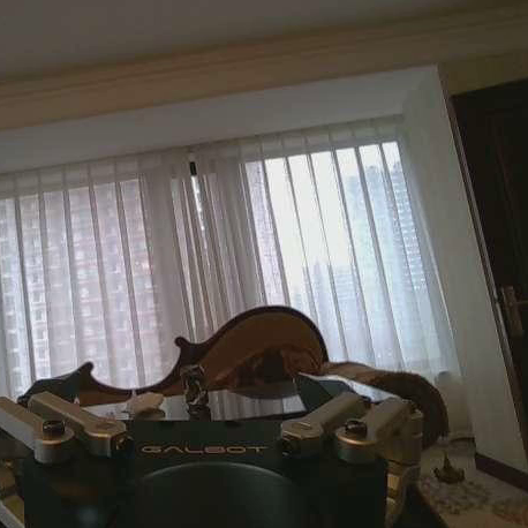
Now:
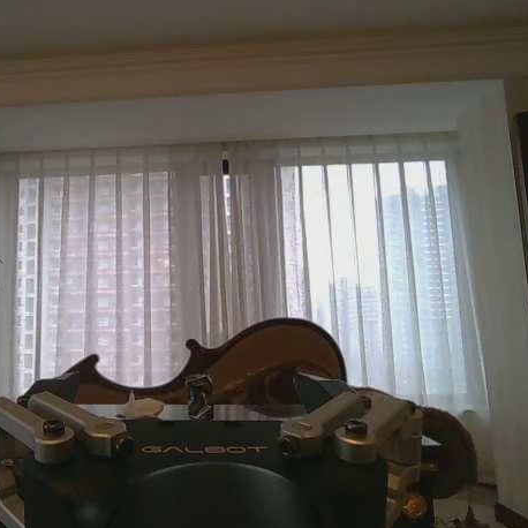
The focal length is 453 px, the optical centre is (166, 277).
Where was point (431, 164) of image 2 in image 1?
[384, 146]
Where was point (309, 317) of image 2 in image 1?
[288, 303]
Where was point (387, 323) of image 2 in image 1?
[361, 299]
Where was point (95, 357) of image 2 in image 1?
[89, 365]
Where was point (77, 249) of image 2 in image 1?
[55, 261]
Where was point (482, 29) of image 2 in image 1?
[412, 21]
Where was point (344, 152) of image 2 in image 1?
[302, 143]
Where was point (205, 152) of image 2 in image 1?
[172, 157]
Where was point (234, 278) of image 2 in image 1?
[213, 273]
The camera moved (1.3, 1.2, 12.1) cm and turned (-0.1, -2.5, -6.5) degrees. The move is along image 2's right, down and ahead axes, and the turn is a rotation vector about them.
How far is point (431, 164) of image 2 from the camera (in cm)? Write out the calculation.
Same point in image 1: (384, 146)
Lens distortion: small
Corrected for the turn = (384, 146) rotated by (0.1, 2.5, 6.5) degrees = (423, 169)
Disparity in x = 423 − 431 = -8 px, too small to triangulate
Estimated depth ≈ 308.4 cm
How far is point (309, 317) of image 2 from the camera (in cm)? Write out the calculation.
Same point in image 1: (288, 303)
Lens distortion: small
Corrected for the turn = (288, 303) rotated by (0.1, 2.5, 6.5) degrees = (306, 317)
Disparity in x = 306 − 309 = -3 px, too small to triangulate
Estimated depth ≈ 301.1 cm
